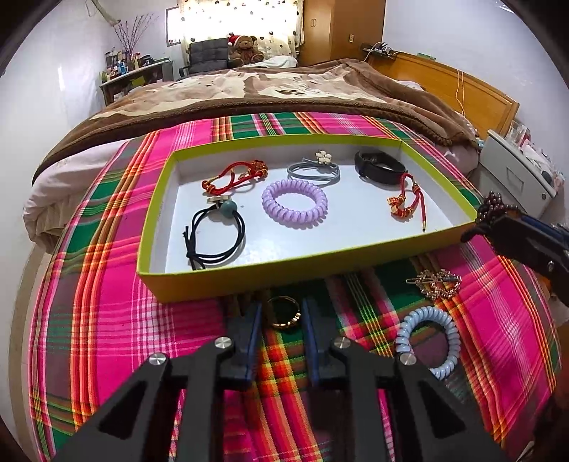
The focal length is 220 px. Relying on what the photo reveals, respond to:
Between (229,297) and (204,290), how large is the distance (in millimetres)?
18

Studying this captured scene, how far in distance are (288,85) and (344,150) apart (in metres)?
0.92

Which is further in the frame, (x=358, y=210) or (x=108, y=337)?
(x=358, y=210)

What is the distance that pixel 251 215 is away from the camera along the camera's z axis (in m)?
0.17

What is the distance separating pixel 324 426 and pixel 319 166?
228 millimetres

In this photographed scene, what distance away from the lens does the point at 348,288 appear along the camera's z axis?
13.7 cm

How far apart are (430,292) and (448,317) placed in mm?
25

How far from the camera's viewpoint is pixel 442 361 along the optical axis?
99 millimetres

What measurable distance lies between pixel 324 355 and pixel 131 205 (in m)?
0.22

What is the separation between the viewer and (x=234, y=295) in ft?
0.43

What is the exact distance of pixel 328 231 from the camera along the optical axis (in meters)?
0.16

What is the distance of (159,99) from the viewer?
0.65 m

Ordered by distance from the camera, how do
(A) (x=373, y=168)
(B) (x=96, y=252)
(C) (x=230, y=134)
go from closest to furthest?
(B) (x=96, y=252) < (A) (x=373, y=168) < (C) (x=230, y=134)

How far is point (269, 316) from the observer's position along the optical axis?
0.405 ft

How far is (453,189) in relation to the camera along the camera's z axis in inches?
6.77

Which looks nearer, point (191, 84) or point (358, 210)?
point (358, 210)

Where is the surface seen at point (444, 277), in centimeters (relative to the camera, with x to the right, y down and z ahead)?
(12.9, 2.6, 13.6)

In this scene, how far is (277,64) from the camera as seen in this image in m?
1.66

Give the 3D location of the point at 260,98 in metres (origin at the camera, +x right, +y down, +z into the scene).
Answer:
(-0.050, -0.356, 0.448)

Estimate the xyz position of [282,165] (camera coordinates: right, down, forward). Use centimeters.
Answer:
(0.1, -8.3, 21.9)

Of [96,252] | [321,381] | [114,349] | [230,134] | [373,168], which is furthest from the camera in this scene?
[230,134]

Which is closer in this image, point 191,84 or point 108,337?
point 108,337

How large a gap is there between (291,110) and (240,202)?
0.39m
